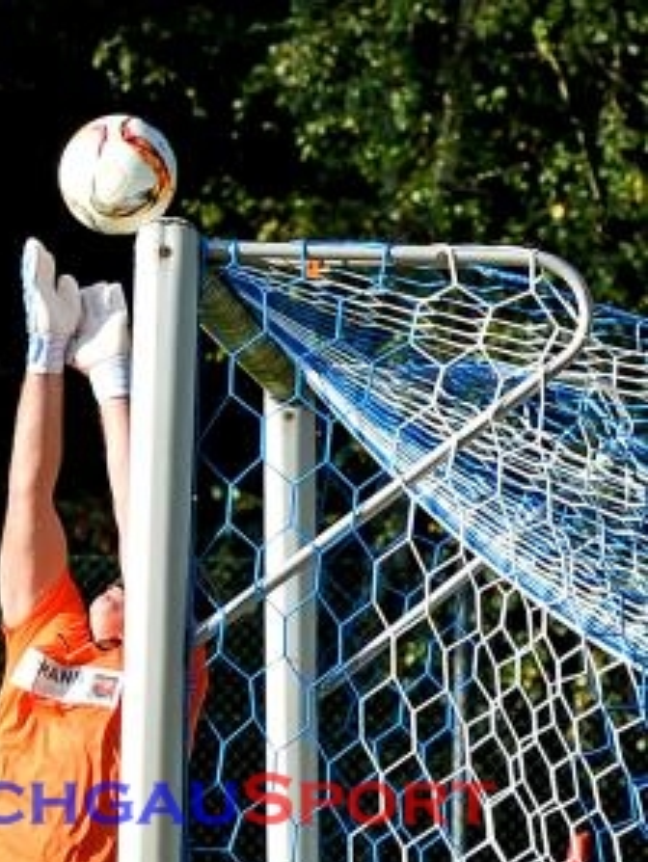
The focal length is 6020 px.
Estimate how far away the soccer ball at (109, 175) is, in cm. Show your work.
Edge pixels: (117, 113), (117, 235)
Real size ≈ 22.6 cm
Apparent size = 235 - 113 = 122 px
Distance = focal length * real size / apparent size = 6020 * 22.6 / 122 = 1115.2 cm
